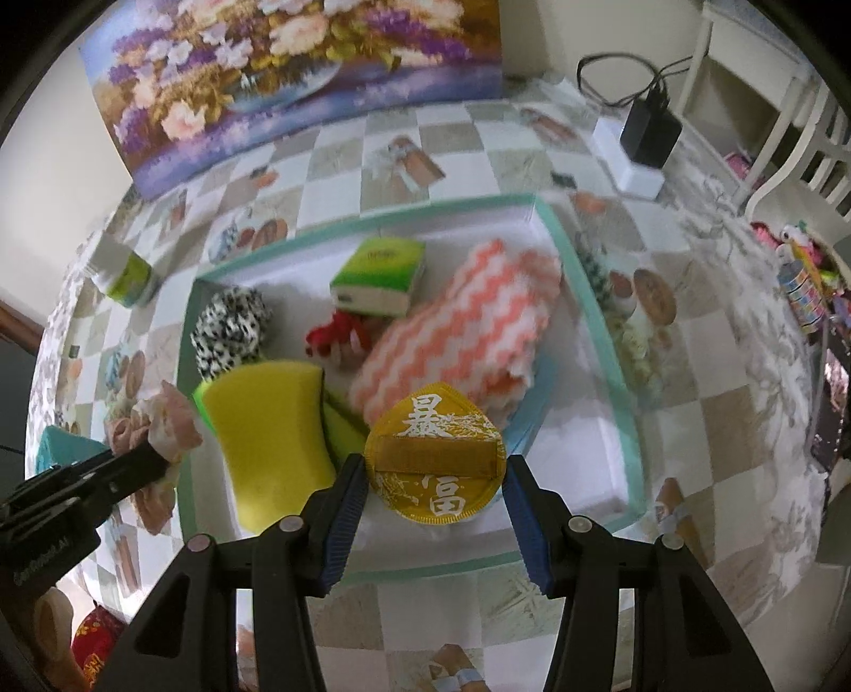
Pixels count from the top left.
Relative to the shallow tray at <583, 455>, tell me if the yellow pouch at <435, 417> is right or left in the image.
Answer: Left
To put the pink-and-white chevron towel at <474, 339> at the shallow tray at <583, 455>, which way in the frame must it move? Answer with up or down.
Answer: Down
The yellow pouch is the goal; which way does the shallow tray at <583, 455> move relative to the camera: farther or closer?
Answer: Closer
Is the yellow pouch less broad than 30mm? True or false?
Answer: False
